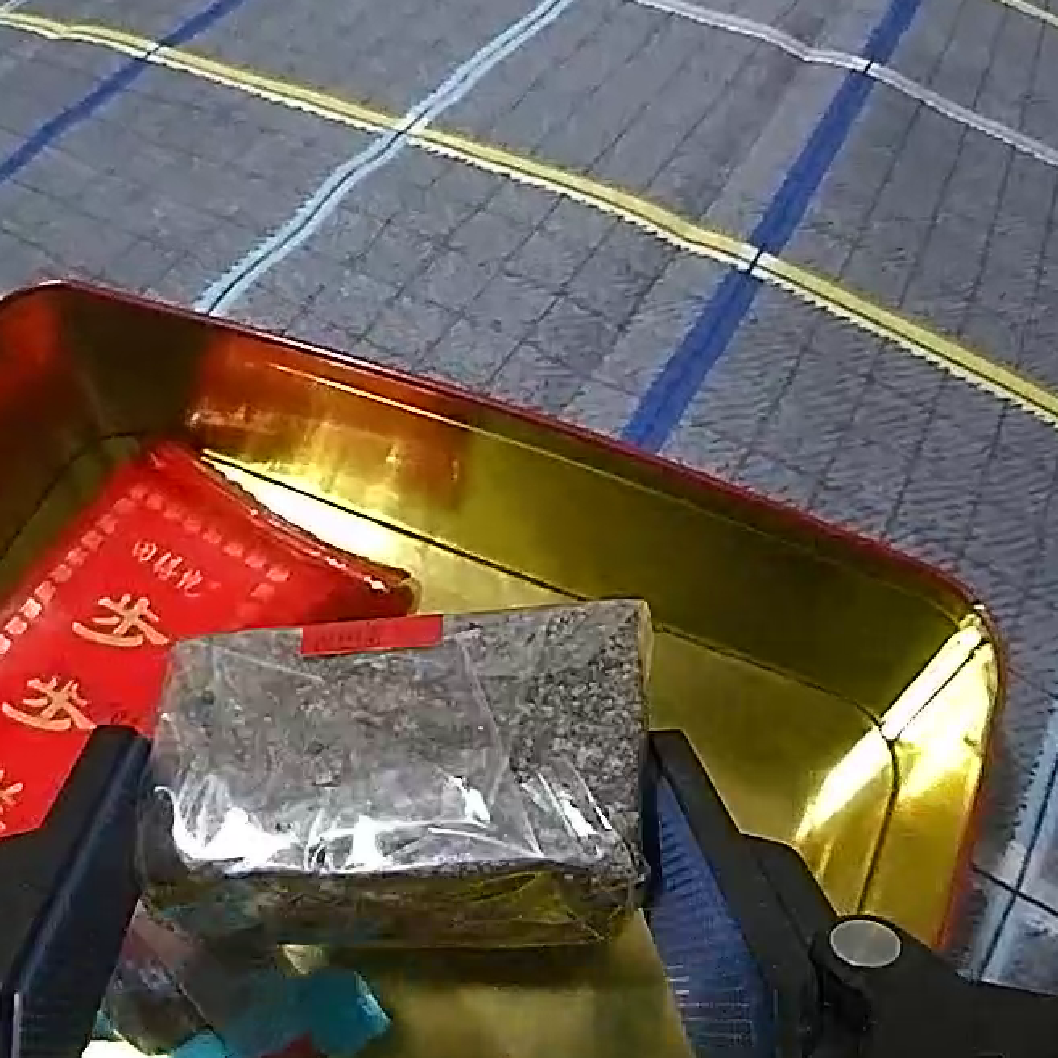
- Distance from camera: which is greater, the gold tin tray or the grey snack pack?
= gold tin tray
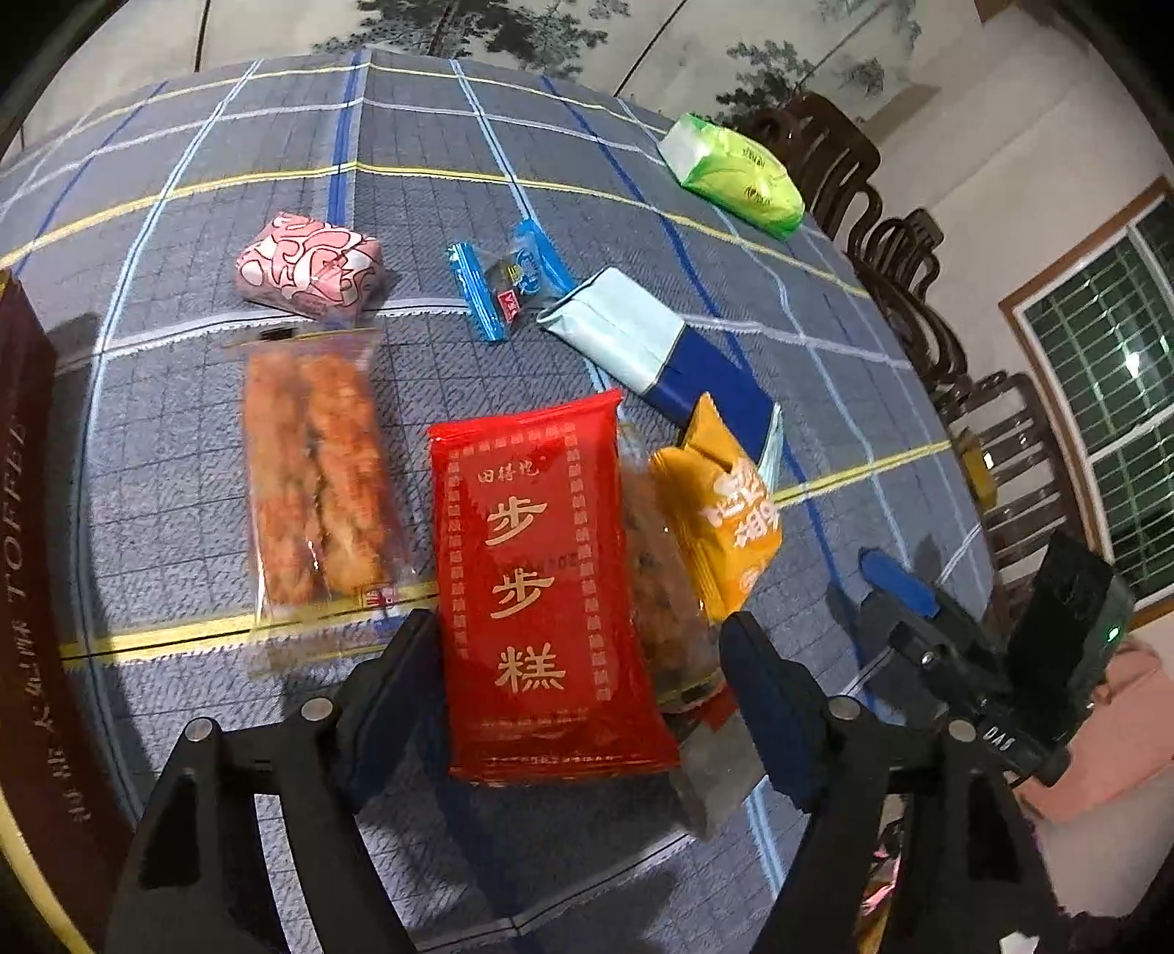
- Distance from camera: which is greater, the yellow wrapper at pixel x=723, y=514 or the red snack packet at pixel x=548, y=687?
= yellow wrapper
